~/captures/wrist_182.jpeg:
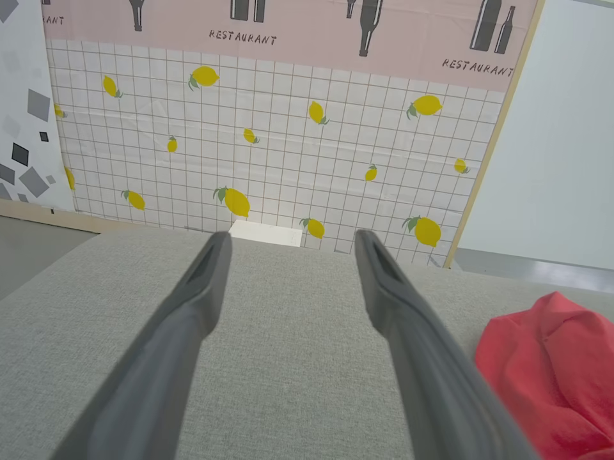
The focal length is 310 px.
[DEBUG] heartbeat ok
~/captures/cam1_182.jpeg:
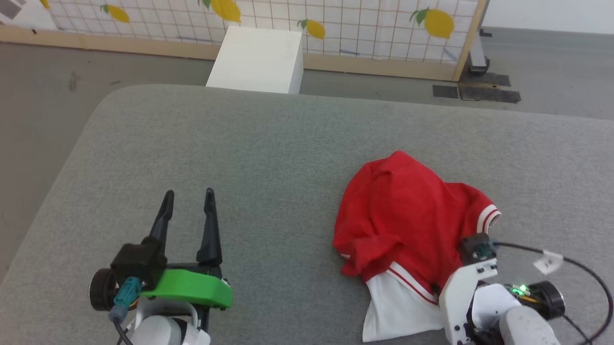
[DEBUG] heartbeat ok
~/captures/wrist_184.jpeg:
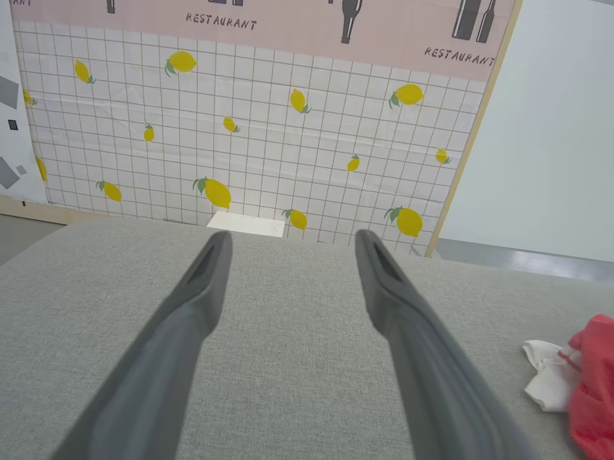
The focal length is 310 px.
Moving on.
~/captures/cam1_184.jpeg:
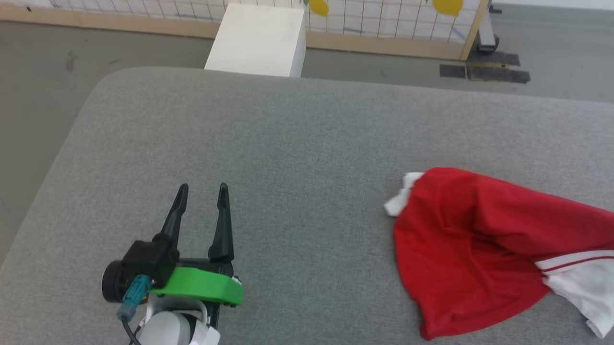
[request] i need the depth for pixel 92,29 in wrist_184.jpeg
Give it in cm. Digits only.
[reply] 71
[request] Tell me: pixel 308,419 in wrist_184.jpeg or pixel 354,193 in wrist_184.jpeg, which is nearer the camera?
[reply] pixel 308,419 in wrist_184.jpeg
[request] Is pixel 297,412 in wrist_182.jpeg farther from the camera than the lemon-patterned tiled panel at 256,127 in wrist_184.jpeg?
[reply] nope
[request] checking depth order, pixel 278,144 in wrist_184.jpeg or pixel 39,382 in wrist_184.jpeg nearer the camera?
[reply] pixel 39,382 in wrist_184.jpeg
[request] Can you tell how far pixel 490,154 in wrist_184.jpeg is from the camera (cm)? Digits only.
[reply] 105
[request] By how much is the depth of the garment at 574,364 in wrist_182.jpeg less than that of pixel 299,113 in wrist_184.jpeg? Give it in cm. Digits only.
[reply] 58
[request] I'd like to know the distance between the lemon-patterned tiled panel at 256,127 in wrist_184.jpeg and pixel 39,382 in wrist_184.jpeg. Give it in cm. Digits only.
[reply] 75
